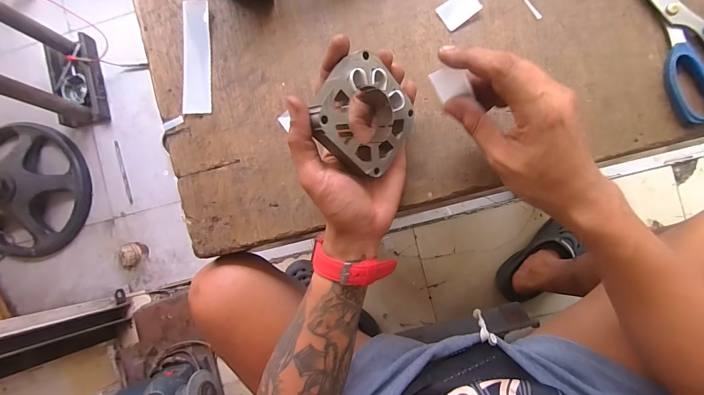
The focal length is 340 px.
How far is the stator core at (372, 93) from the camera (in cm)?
28.3
